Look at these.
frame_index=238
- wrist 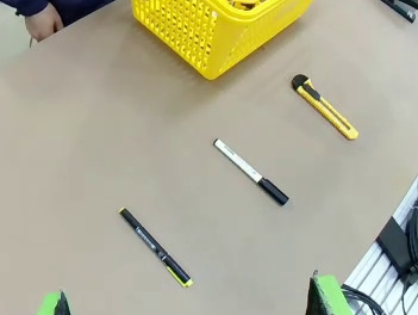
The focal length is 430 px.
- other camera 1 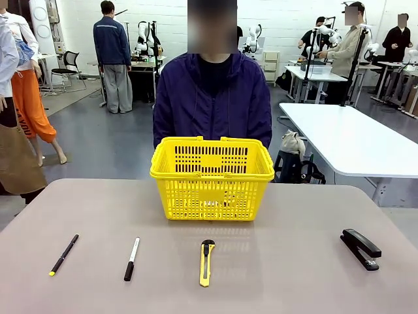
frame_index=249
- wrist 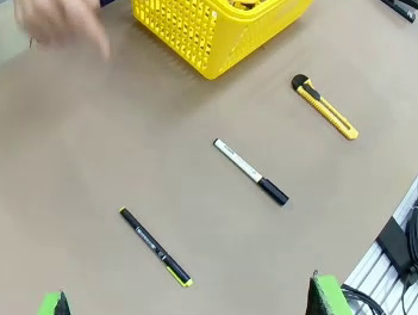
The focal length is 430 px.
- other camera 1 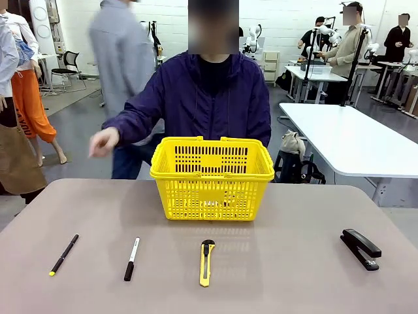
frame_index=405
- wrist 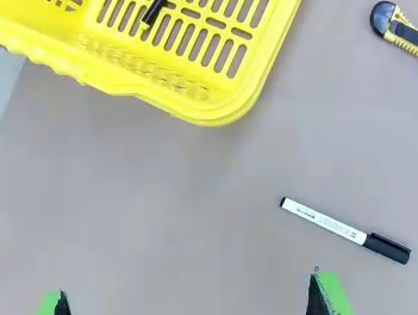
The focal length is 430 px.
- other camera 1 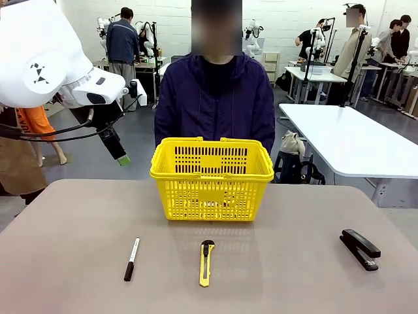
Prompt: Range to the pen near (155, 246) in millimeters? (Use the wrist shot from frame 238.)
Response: ~541 mm.

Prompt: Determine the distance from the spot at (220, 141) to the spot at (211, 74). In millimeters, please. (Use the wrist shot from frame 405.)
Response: ~65 mm.

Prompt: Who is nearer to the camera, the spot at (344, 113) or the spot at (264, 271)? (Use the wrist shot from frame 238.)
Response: The spot at (264, 271).

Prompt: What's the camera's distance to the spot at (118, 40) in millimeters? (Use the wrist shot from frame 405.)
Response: ~423 mm.

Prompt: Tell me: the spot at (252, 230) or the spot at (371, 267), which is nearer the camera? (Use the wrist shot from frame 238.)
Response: The spot at (252, 230).

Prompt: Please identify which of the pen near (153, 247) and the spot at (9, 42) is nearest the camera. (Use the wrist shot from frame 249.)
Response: The pen near (153, 247).

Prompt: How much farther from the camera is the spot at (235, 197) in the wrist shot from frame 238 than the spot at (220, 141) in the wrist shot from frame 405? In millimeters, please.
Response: 189 mm.

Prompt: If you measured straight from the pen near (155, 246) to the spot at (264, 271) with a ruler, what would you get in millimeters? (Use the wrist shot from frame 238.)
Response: ~152 mm.

